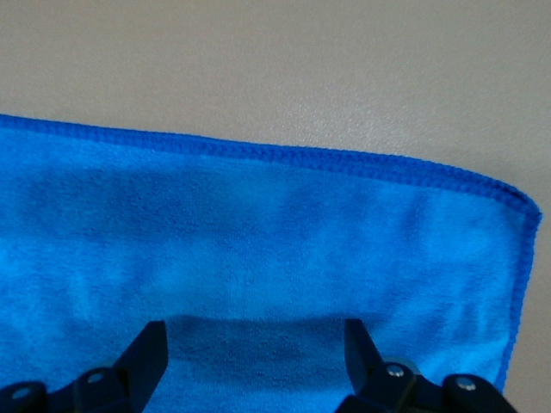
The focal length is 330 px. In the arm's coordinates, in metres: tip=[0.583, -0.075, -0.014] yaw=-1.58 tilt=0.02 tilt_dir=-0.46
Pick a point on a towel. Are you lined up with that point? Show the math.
Towel: pixel (251, 245)
Going straight down, the gripper lands at: (255, 329)
Gap right in the picture ≈ 0.000 m
Gap up in the picture ≈ 0.045 m
Picture right, in the arm's axes = (cos(yaw), sin(yaw)) = (cos(-1.58), sin(-1.58)) = (-0.009, -1.000)
Picture up, in the arm's axes = (-sin(yaw), cos(yaw)) = (1.000, -0.009)
Move = gap right × picture right + gap up × picture up = 0.000 × (-0.009, -1.000) + 0.045 × (1.000, -0.009) = (0.045, 0.000) m
Target = tip + move = (0.583, -0.075) + (0.045, 0.000) = (0.628, -0.075) m
Distance to move = √(0.045² + 0.000²) = 0.045 m
Lined up (within 0.02 m)? 0.045 ≥ 0.02, so no
